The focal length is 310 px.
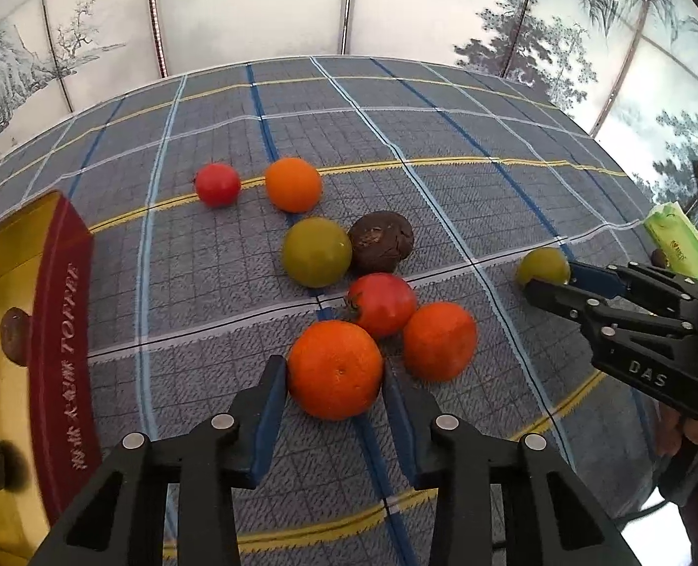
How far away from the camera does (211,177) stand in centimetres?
17.5

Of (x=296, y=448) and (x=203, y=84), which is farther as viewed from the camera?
(x=203, y=84)

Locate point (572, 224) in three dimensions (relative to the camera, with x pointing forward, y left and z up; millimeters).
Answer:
(234, -219, 56)

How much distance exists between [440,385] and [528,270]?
9.2 cm

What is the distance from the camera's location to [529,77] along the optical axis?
2.233 ft

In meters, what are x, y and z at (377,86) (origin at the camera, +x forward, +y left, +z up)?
(0.340, -0.040, 0.259)

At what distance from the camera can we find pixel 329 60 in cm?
39.9

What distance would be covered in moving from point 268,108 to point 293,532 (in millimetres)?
354

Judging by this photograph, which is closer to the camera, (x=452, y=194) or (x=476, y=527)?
(x=476, y=527)

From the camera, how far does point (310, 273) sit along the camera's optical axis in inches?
5.85

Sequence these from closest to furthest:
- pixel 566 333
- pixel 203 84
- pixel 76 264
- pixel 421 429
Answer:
pixel 421 429 < pixel 76 264 < pixel 566 333 < pixel 203 84

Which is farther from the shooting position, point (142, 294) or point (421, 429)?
point (142, 294)

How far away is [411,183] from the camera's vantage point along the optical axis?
22.7 centimetres

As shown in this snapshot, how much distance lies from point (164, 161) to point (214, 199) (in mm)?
102

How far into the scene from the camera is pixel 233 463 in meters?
0.062

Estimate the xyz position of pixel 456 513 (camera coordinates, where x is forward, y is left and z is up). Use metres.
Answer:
(0.045, -0.022, -0.046)

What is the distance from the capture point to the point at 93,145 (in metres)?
0.238

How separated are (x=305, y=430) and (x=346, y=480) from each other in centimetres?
3.0

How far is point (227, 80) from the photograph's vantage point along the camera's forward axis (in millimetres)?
328

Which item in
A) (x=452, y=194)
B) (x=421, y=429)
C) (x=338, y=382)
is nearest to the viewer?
(x=421, y=429)

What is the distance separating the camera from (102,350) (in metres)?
0.128

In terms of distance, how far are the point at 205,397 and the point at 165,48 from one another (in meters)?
0.857

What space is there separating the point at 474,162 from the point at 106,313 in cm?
32.4
